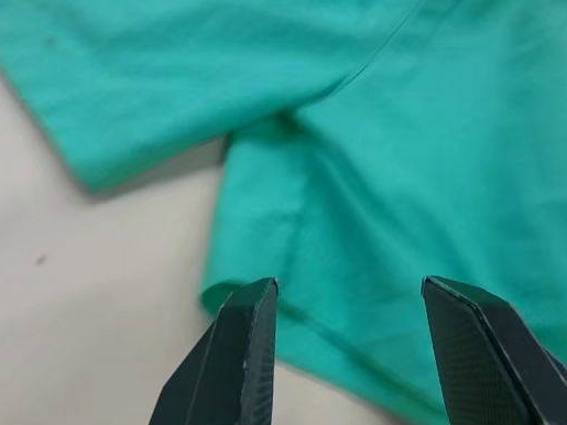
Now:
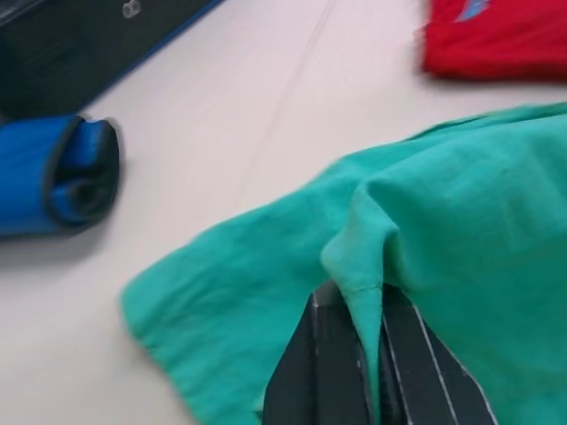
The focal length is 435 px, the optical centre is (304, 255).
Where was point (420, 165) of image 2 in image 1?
moved
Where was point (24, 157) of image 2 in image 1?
out of view
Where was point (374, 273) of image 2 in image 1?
moved
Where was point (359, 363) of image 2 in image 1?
on the gripper
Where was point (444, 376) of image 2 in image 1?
on the gripper
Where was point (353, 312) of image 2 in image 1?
moved
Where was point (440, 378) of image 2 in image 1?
on the gripper
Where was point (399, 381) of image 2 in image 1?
on the gripper
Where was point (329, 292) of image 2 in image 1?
on the gripper
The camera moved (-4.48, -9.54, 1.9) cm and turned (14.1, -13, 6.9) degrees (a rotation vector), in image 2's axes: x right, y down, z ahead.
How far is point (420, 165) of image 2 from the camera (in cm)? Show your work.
Match in image 1: it moved, so can't triangulate
Depth: about 8.8 cm
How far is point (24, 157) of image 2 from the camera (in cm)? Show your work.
Match in image 1: out of view, so can't triangulate
Depth: about 31.2 cm
